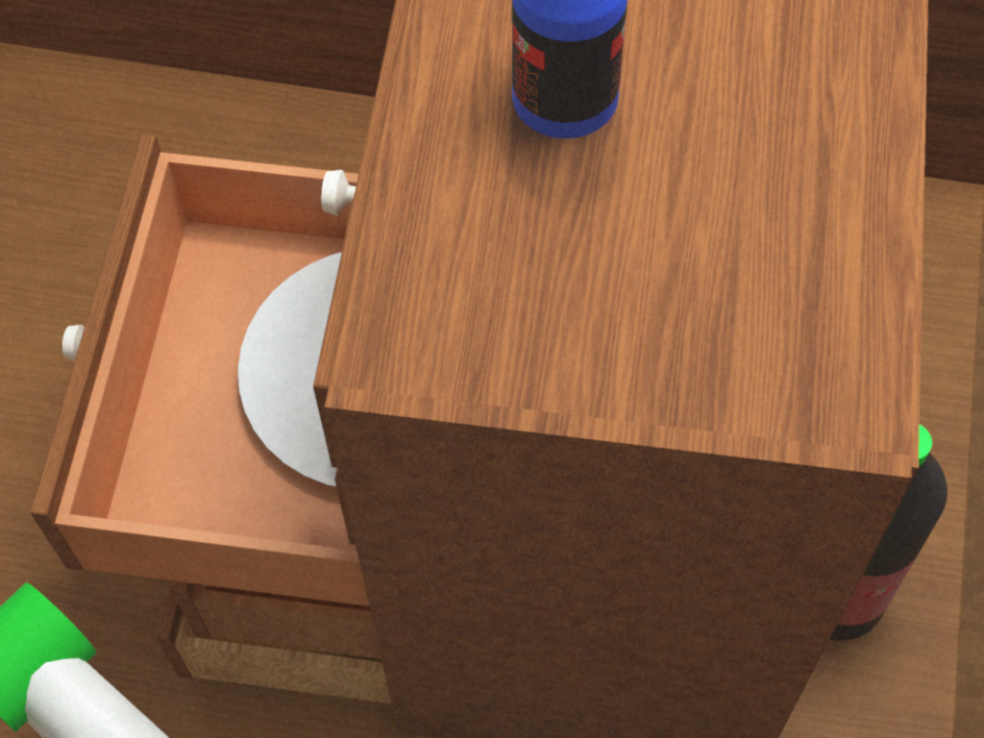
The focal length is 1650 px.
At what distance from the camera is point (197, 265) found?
1.324m

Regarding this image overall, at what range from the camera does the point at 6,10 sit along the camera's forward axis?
170.7 centimetres

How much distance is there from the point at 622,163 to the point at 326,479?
0.398 meters

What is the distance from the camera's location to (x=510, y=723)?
1.329 m

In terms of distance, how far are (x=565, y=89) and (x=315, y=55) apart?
2.703 ft

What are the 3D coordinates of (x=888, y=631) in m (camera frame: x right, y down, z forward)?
(0.346, 0.229, 1.441)

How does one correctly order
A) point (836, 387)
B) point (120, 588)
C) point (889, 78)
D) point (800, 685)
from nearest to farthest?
point (836, 387), point (889, 78), point (800, 685), point (120, 588)

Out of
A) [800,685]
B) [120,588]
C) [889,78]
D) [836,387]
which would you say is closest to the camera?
[836,387]

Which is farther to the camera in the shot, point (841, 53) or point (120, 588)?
point (120, 588)

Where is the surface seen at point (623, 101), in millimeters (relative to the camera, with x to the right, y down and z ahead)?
(75, -154, 951)

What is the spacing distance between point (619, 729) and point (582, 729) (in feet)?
0.104

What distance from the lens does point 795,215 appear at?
913 mm

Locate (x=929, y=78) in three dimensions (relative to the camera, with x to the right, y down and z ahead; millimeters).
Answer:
(406, -270, 1533)

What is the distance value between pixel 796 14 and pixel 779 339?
0.222 meters

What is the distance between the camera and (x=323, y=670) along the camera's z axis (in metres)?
1.345

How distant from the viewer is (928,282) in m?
1.606

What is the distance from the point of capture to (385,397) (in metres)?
0.862

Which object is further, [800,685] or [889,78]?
[800,685]

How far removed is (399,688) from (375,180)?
1.659 ft

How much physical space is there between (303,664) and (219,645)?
0.070 metres

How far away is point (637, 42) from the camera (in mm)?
971

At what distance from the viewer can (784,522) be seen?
908 millimetres

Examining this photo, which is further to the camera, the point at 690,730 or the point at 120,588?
the point at 120,588
